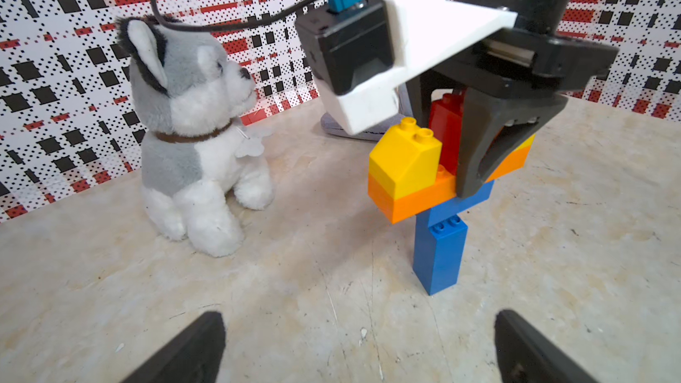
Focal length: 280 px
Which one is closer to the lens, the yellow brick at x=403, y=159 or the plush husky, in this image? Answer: The yellow brick, by the look of it.
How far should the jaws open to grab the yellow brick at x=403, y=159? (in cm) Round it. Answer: Maybe 4 cm.
